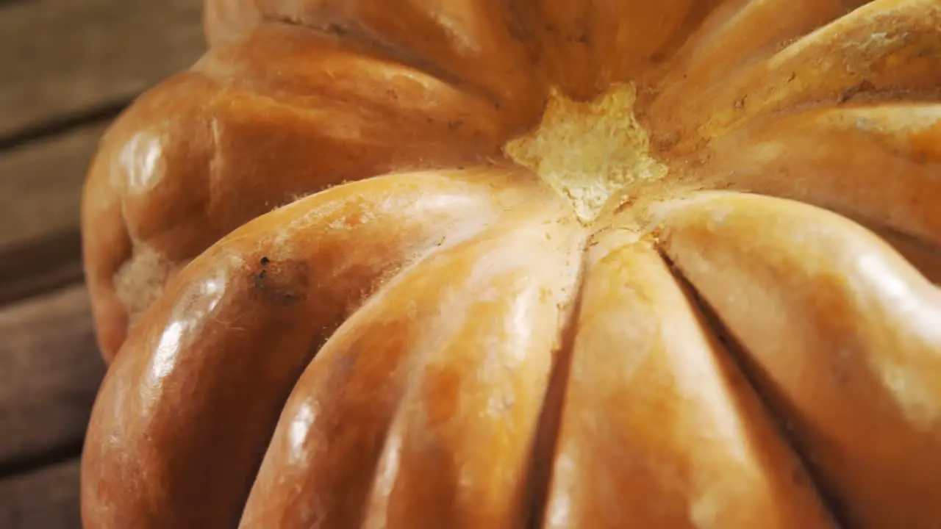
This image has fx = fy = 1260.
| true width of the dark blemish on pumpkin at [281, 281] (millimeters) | 16 |
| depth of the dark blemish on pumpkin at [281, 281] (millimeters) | 352 |
